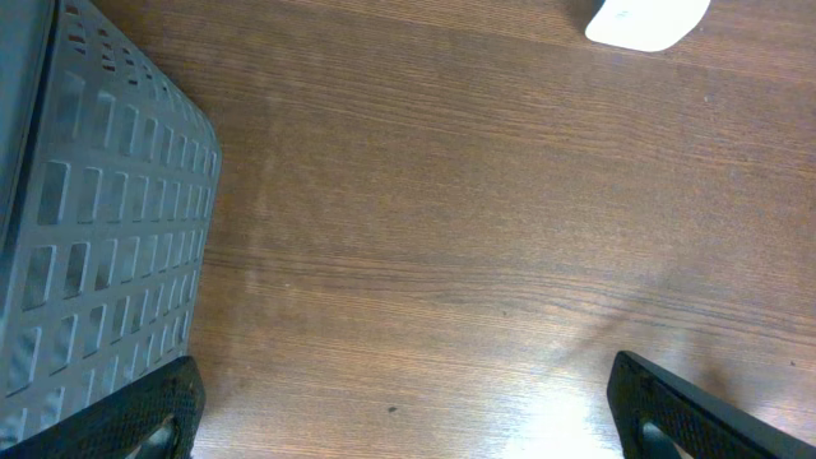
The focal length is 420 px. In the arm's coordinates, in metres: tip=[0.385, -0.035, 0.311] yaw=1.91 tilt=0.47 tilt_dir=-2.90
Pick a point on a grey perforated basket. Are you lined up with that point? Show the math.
Grey perforated basket: at (109, 214)
Going straight down, the gripper lands at: (392, 267)
Offset right in the picture ≈ -0.154 m
Offset up in the picture ≈ 0.042 m
Picture right, in the arm's axes = (cos(yaw), sin(yaw)) = (cos(1.91), sin(1.91)) = (-0.333, 0.943)
Picture up, in the arm's axes = (-sin(yaw), cos(yaw)) = (-0.943, -0.333)
Move = offset right × picture right + offset up × picture up = -0.154 × (-0.333, 0.943) + 0.042 × (-0.943, -0.333) = (0.012, -0.159) m
Target = tip + move = (0.385, -0.035) + (0.012, -0.159) = (0.397, -0.194) m
Distance to move = √(0.012² + (-0.159)²) = 0.159 m
Lined up (within 0.02 m)? 0.159 ≥ 0.02, so no
